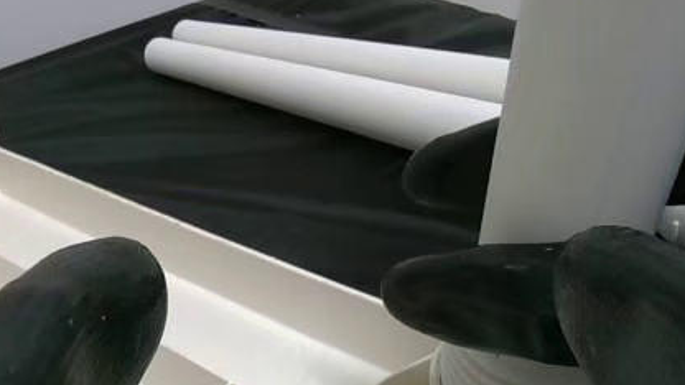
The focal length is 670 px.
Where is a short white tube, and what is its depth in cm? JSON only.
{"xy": [389, 112], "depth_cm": 33.2}
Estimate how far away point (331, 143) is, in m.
0.364
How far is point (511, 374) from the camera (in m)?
0.162
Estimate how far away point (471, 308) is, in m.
0.143
